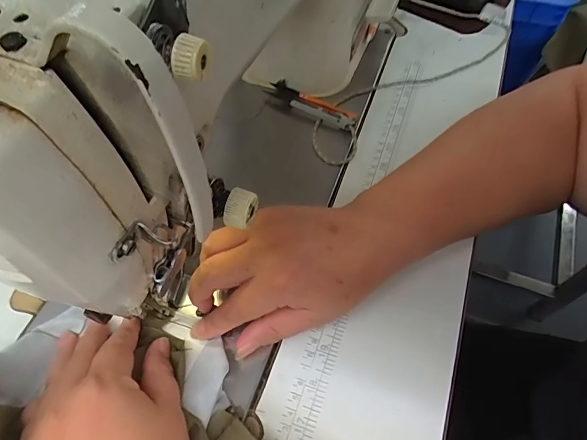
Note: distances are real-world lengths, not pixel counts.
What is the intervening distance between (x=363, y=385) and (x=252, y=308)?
0.094m

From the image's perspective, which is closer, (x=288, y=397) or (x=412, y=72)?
(x=288, y=397)

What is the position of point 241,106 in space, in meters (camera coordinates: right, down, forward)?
(-0.053, -0.114, 0.417)

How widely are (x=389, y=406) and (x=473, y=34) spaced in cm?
41.9

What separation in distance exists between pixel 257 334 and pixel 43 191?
7.16 inches

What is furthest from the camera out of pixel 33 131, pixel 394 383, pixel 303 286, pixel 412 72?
pixel 412 72

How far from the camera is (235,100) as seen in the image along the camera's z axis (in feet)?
1.353

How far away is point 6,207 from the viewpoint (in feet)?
0.377

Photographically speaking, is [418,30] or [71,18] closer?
[71,18]

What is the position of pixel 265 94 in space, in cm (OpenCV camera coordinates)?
(-3.0, -12.9, 42.8)

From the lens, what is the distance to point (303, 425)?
266mm

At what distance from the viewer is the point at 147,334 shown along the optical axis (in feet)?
0.948

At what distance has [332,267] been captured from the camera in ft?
0.862

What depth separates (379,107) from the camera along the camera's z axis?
0.417m

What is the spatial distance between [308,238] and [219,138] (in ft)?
0.671

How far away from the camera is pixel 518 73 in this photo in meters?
0.677

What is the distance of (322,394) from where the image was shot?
0.276m

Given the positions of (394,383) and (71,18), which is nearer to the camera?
(71,18)

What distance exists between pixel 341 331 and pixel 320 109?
0.718 ft

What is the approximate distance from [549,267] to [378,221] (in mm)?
869

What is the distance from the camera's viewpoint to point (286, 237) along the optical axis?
0.882 feet

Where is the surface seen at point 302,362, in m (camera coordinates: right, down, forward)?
(0.006, 0.100, 0.288)

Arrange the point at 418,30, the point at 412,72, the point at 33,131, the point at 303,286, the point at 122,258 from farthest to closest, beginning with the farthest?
the point at 418,30 > the point at 412,72 > the point at 303,286 > the point at 122,258 > the point at 33,131
